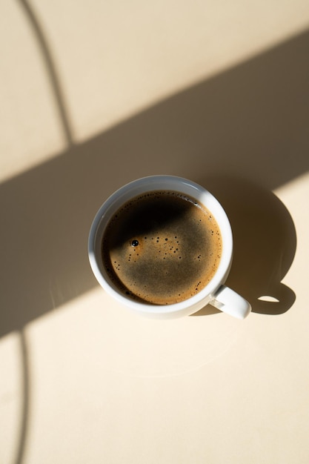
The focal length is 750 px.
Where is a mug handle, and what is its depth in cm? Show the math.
Pixel: (230, 302)
Edges: (214, 293), (249, 313)
Apparent size = sqrt((249 - 214)**2 + (313 - 293)**2) = 40 px
Actual size ~ 2.3 cm
Distance from the camera = focal length * actual size / apparent size = 750 * 2.3 / 40 = 43.1 cm
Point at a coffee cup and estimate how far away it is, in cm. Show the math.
Pixel: (164, 249)
Edges: (103, 203), (250, 311)
Apparent size = sqrt((250 - 103)**2 + (311 - 203)**2) = 182 px
Actual size ~ 11.5 cm
Distance from the camera = focal length * actual size / apparent size = 750 * 11.5 / 182 = 47.4 cm
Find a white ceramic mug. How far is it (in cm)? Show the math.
Pixel: (216, 282)
Edges: (110, 196), (245, 316)
Apparent size = sqrt((245 - 110)**2 + (316 - 196)**2) = 181 px
Actual size ~ 10.7 cm
Distance from the camera = focal length * actual size / apparent size = 750 * 10.7 / 181 = 44.3 cm
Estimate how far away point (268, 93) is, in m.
0.527
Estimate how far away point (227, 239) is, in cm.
44.4
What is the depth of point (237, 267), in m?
0.484
